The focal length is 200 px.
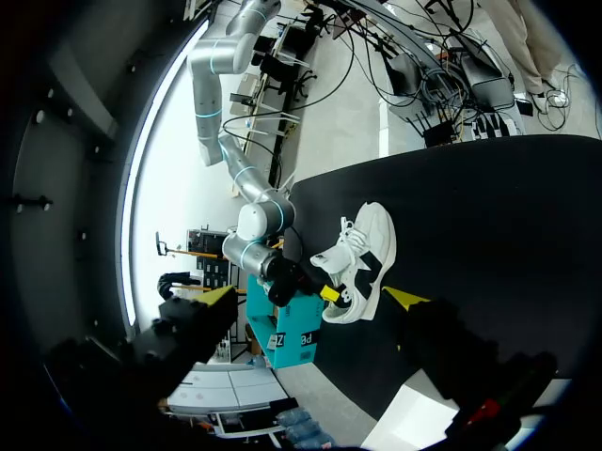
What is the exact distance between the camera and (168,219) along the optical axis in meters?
2.63

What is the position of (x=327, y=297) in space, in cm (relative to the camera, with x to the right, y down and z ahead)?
(4.9, 17.1, 41.7)

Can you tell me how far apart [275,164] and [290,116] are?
37.02 inches

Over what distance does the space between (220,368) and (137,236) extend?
2.62 meters

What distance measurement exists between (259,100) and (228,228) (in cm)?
216.8

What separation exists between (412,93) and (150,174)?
349.5cm

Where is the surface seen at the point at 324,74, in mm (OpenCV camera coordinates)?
(277, -2217, 2395)

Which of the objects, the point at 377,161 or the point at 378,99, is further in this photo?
the point at 378,99

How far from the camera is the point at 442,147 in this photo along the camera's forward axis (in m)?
0.31

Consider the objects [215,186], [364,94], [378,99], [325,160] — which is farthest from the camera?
[215,186]

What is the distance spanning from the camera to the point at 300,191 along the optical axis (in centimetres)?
86.1

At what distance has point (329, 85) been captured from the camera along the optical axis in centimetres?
223.2

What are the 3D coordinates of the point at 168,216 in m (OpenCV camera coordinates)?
(-2.199, -0.070, 2.633)

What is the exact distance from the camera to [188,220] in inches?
110.41

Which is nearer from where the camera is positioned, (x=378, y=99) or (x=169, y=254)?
(x=378, y=99)

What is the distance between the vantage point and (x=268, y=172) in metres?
3.56

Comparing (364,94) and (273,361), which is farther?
(364,94)

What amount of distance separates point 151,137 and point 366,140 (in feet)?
10.73

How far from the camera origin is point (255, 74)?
125.58 inches

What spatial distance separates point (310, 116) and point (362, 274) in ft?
9.15

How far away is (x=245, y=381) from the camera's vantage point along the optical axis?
2.32 meters

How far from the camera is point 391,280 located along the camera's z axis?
1.310ft

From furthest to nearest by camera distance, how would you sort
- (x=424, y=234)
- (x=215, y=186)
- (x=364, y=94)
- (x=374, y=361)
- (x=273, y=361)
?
(x=215, y=186)
(x=364, y=94)
(x=273, y=361)
(x=374, y=361)
(x=424, y=234)
